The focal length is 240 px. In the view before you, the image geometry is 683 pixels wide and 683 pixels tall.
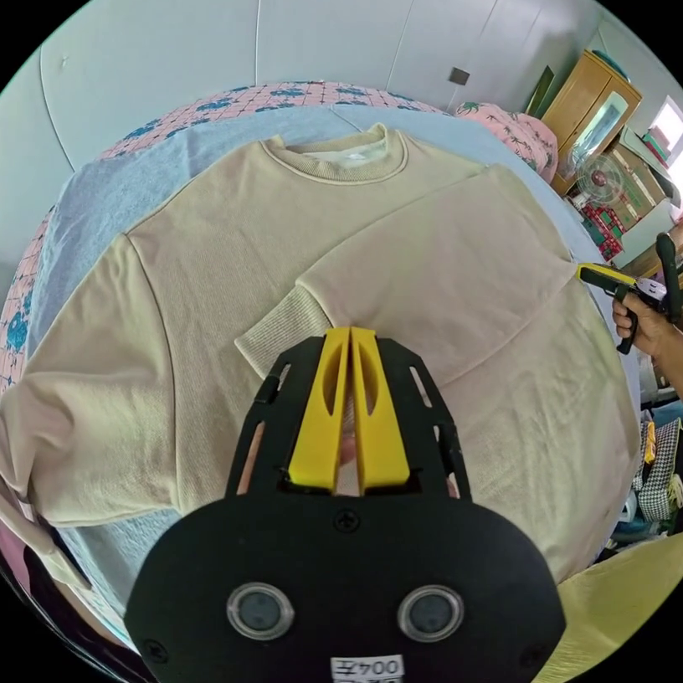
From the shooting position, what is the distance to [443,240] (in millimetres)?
254

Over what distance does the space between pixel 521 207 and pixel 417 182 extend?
8.64 inches

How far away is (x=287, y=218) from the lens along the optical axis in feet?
0.78

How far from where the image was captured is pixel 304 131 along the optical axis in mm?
330

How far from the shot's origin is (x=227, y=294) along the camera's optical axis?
0.20 metres

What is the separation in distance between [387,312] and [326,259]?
7.5 cm

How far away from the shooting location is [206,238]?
0.21 meters

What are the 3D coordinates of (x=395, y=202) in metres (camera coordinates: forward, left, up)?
(0.276, -0.071, 0.183)

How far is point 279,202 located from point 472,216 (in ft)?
0.88

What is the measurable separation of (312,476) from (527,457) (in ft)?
0.88

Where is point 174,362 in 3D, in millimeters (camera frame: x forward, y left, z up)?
(164, 136, -18)

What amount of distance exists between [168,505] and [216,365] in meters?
0.12

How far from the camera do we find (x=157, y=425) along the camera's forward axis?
141 mm

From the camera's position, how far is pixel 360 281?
8.27 inches

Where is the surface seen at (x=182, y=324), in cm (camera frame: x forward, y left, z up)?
(17.7, 13.7, 1.4)

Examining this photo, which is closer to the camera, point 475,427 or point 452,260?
point 475,427

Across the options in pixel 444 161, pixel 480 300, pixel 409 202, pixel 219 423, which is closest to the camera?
pixel 219 423

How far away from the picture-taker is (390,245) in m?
0.23

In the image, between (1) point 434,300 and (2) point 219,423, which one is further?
(1) point 434,300

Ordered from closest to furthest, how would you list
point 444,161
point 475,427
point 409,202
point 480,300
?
point 475,427 < point 480,300 < point 409,202 < point 444,161

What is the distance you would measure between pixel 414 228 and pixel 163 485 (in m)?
0.35

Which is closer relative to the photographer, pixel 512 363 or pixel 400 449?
pixel 400 449

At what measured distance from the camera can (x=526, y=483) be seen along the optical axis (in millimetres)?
185
